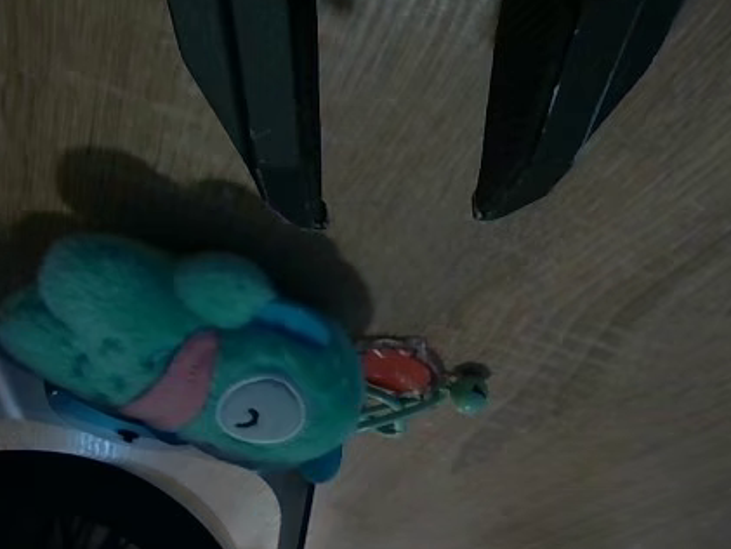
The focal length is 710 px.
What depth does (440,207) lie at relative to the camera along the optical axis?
0.189 metres

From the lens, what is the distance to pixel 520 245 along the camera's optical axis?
199 mm

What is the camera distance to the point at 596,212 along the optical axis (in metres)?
0.182

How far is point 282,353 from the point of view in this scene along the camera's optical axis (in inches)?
7.72

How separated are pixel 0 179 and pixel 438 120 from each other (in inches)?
4.88

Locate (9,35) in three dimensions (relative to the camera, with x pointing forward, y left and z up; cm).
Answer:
(15.4, 7.9, 5.3)

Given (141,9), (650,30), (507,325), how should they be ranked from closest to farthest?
(650,30)
(141,9)
(507,325)

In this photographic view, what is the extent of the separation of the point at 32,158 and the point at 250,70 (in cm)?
13.6

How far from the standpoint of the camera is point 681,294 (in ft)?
0.678

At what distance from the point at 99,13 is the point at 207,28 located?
9.0 centimetres

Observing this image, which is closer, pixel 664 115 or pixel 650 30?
pixel 650 30

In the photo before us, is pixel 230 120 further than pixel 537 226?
No

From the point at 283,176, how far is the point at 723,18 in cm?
9.6

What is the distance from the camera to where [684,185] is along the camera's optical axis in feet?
0.558

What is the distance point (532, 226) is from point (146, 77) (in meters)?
0.105

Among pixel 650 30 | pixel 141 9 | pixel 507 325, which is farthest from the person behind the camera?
pixel 507 325

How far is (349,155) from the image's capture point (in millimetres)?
176

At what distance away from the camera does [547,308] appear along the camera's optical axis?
0.221 m

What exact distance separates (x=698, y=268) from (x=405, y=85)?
0.330ft

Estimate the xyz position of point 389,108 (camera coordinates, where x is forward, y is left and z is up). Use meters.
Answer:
(0.162, -0.005, 0.038)

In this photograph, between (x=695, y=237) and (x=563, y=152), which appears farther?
(x=695, y=237)

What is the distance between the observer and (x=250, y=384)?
194 millimetres

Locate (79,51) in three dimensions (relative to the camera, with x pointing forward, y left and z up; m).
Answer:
(0.157, 0.065, 0.050)
